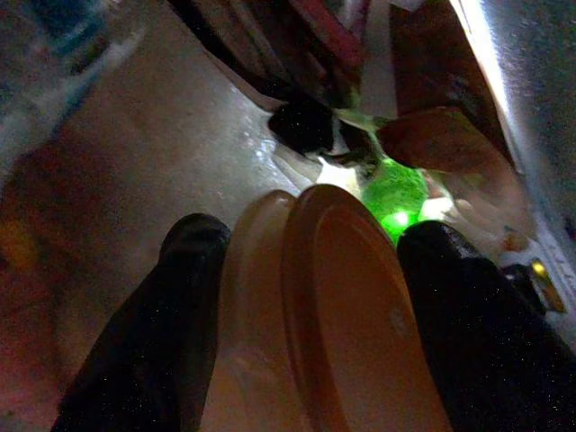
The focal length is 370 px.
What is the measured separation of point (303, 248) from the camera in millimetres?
95

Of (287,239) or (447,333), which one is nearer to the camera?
(447,333)

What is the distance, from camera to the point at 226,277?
0.294 ft

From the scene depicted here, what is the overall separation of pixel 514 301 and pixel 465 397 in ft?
0.065

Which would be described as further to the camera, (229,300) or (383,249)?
(383,249)

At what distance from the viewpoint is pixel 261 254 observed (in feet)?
0.315

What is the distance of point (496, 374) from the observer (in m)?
0.060

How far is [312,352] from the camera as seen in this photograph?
0.259 ft

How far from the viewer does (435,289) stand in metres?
0.078

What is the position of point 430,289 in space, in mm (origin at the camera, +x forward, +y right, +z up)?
(80, 31, -17)

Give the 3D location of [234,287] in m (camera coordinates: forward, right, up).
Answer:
(0.089, -0.013, -0.018)

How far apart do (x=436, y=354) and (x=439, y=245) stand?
0.078 feet

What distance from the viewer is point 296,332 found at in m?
0.081

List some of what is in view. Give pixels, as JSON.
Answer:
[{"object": "orange lid", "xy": [342, 307]}]

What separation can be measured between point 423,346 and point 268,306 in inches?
1.47

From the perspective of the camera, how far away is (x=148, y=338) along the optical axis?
0.061m

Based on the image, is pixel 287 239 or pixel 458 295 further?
pixel 287 239
